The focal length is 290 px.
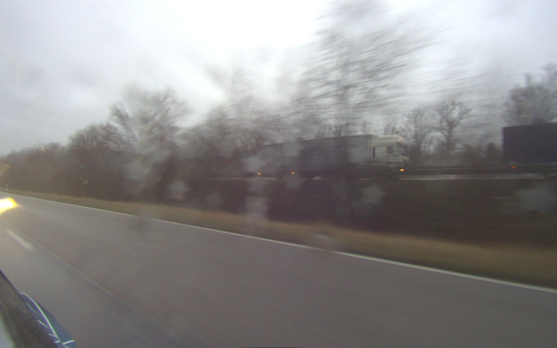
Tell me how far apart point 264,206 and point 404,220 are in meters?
5.74

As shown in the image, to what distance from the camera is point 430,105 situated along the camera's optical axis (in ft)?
40.9

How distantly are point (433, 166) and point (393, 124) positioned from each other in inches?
108

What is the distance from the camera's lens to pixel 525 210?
26.6ft

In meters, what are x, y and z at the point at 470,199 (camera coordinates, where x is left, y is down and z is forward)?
(-5.80, 0.75, 8.55)

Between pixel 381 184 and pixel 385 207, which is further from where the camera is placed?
pixel 381 184

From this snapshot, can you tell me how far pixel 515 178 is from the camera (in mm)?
9930

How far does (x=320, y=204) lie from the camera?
11.4 m

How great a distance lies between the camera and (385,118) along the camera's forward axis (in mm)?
10482

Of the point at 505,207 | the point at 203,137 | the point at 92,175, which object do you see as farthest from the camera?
the point at 92,175

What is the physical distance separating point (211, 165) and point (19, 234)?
841cm

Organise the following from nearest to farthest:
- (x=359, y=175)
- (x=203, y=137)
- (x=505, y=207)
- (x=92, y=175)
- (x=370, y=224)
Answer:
1. (x=505, y=207)
2. (x=370, y=224)
3. (x=359, y=175)
4. (x=203, y=137)
5. (x=92, y=175)

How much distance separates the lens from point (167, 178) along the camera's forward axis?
2168 cm

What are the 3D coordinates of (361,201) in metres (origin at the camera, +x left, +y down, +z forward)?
(-3.14, 1.01, 10.40)

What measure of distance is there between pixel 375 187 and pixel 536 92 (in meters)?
7.07

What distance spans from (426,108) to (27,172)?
6415 cm

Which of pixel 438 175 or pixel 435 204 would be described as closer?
pixel 435 204

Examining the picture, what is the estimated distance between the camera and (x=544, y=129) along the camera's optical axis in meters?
10.7

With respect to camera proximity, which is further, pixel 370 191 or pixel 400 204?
pixel 370 191

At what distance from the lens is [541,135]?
946 cm

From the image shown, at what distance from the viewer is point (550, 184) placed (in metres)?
9.86

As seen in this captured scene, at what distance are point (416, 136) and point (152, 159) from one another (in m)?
17.6

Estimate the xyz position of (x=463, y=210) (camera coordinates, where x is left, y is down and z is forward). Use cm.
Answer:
(-577, 112, 881)
